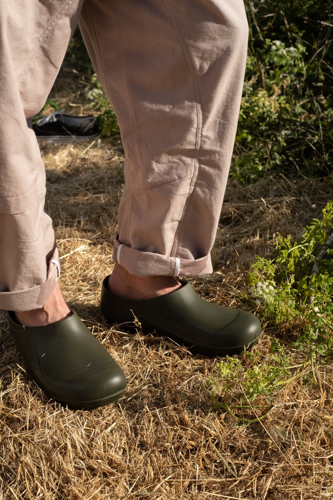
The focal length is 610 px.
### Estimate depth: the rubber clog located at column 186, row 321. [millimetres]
996 millimetres

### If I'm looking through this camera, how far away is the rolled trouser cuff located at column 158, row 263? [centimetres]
94.8 centimetres

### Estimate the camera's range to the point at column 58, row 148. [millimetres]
1866 millimetres

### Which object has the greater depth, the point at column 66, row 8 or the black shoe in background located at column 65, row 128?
the black shoe in background located at column 65, row 128

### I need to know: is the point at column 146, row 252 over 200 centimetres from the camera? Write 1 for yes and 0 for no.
0

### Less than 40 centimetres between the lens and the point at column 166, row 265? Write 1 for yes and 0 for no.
0

